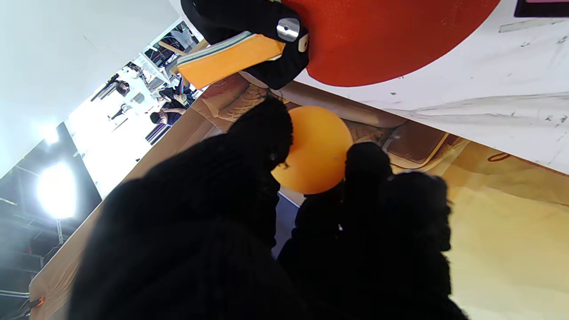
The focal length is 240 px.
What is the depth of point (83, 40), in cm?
91.0
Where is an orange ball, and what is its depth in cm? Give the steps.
Pixel: (309, 174)
Opposite edges: (302, 193), (326, 109)
Apparent span = sqrt((326 - 302)^2 + (193 - 109)^2) = 87 px
Physical span: about 4.3 cm
Depth = focal length * physical span / apparent span = 240 * 4.3 / 87 = 11.9 cm
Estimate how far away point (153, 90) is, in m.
2.79
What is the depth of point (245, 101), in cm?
92.1
